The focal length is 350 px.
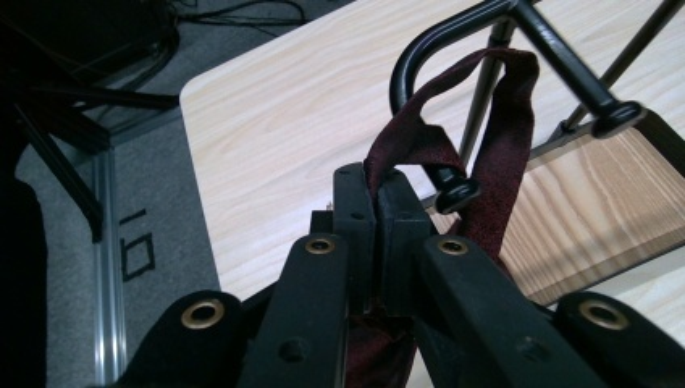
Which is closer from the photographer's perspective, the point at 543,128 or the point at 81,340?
the point at 543,128

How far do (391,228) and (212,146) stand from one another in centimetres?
31.3

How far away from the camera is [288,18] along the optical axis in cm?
127.4

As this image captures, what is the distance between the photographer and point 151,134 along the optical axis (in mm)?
1211

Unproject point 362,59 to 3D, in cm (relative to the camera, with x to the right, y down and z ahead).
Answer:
(2.2, -13.8, 35.8)

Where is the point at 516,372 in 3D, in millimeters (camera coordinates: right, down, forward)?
(24, 24, 47)

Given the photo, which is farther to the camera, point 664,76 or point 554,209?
point 664,76

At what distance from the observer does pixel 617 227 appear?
0.242 m

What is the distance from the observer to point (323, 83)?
0.357 m

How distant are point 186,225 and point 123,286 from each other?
25.0cm

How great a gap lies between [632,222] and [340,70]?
0.909 feet

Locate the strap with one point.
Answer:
[508,104]

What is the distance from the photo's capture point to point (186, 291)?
964 mm

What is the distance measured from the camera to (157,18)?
123.8 cm

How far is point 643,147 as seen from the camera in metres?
0.257

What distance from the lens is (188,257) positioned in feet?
3.287

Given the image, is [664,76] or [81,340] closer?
[664,76]

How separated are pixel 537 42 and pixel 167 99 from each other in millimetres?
1306
